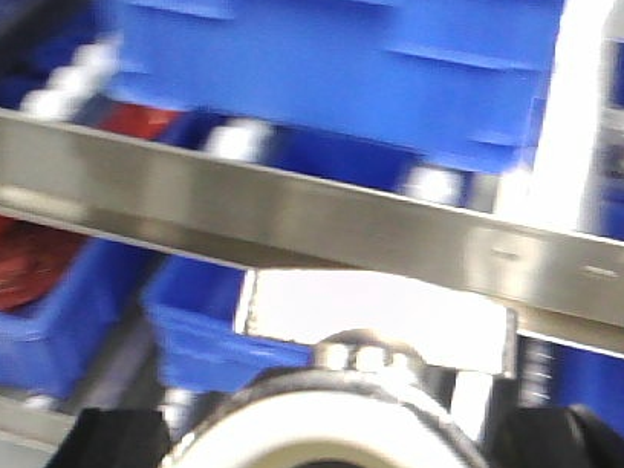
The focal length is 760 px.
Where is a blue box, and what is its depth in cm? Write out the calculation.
Location: (401, 29)
Endpoints: (123, 43), (554, 43)
Span in the image = 554 - 123 = 431 px
True span: about 29.3 cm
Distance = focal length * true span / span in the image = 760 * 29.3 / 431 = 51.7 cm
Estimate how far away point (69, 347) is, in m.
0.93
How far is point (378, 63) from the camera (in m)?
0.50
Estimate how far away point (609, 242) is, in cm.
44.5
